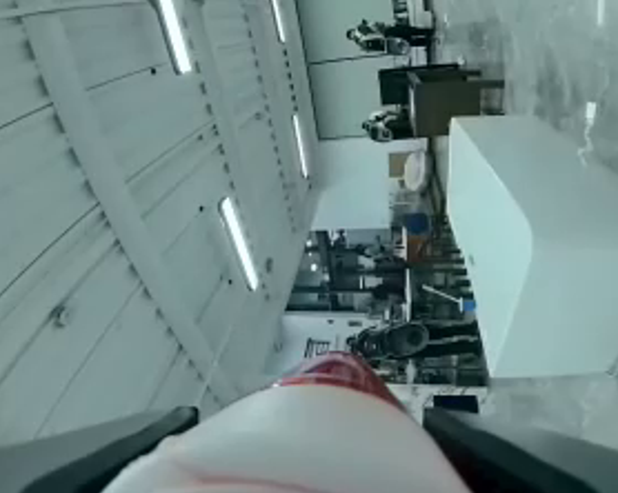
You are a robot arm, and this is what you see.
Prompt: In terms of distance from the camera, by what margin does the spot at pixel x=85, y=331 exceed the spot at pixel x=516, y=327? Answer in a sentence.
Response: Along the optical axis, the spot at pixel x=85, y=331 is offset behind the spot at pixel x=516, y=327 by 2.7 feet.

Prompt: Guess how far the spot at pixel x=550, y=396 is from the lens. Tell me briefly.
Response: The depth of the spot at pixel x=550, y=396 is 5.4 feet.

Prompt: Taking the spot at pixel x=296, y=63 as the closer one, how much farther is the spot at pixel x=345, y=149? Answer in a sentence.
Response: From the camera, the spot at pixel x=345, y=149 is more distant than the spot at pixel x=296, y=63 by 2.8 feet.

Prompt: Distance of the spot at pixel x=376, y=243 relative to the spot at pixel x=185, y=32? Answer in a sentence.
Response: The vector from the spot at pixel x=185, y=32 to the spot at pixel x=376, y=243 has a length of 16.8 feet.

Prompt: Compute the depth of the spot at pixel x=185, y=32 in camera coordinates. Answer in a sentence.
Response: In this image, the depth of the spot at pixel x=185, y=32 is roughly 9.5 feet.

Prompt: Checking: how far is the spot at pixel x=376, y=243 from my camera right now? Answer in a sentence.
Response: The spot at pixel x=376, y=243 is at a depth of 22.3 feet.

Prompt: In the actual world, the spot at pixel x=85, y=331 is how far from the spot at pixel x=516, y=327? Reply in plain English.
Response: Straight-line distance, the spot at pixel x=85, y=331 to the spot at pixel x=516, y=327: 7.7 feet.

